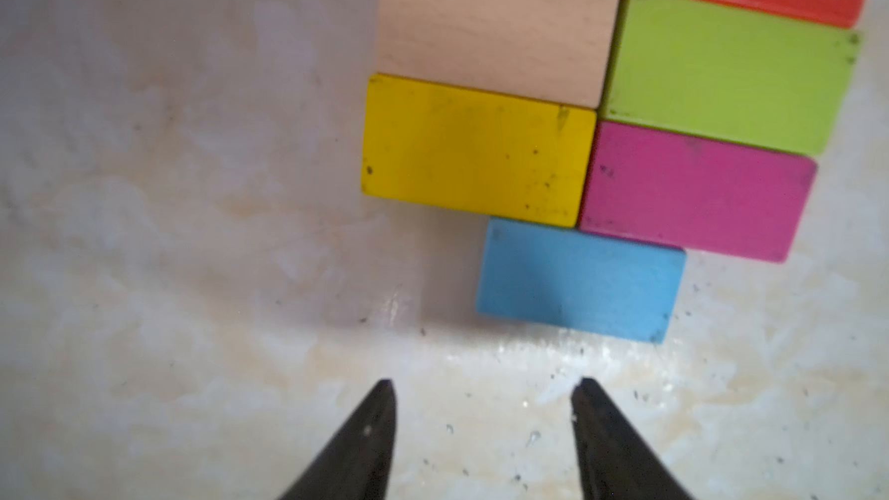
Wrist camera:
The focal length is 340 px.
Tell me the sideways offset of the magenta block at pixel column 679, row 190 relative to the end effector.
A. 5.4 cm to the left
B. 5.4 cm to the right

B

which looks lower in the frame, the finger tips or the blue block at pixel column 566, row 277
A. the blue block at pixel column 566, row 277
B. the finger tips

B

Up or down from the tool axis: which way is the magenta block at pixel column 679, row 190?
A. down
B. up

B

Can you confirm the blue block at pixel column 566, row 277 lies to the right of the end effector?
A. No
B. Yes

B

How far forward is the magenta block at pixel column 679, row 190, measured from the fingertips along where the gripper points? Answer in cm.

2.2 cm

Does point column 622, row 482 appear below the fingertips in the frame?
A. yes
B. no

A

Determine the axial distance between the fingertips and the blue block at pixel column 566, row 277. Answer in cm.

1.7 cm

